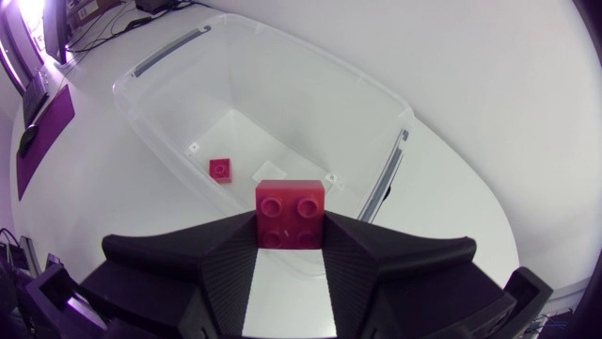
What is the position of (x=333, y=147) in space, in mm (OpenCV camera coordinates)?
(57, -16, 293)

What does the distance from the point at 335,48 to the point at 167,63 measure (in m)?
0.391

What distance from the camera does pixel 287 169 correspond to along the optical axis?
337 mm

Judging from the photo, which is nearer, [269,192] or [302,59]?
[269,192]

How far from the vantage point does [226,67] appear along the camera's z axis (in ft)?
0.990

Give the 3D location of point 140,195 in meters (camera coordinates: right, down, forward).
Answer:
(-0.249, 0.060, 0.284)

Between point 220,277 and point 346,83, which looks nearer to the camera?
point 220,277

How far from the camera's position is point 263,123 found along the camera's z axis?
0.354 m

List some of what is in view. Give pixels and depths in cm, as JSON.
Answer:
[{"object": "red duplo brick", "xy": [289, 209], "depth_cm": 9.3}]

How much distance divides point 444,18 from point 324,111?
11.94 inches

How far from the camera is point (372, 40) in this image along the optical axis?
386mm

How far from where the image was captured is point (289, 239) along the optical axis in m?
0.094

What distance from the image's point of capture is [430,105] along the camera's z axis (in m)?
0.403

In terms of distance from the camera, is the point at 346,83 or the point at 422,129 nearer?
the point at 346,83

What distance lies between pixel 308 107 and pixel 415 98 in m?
0.309

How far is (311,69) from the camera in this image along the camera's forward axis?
22.8 cm

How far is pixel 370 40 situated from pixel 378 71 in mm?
75

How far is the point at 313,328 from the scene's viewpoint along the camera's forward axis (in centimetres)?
23.0
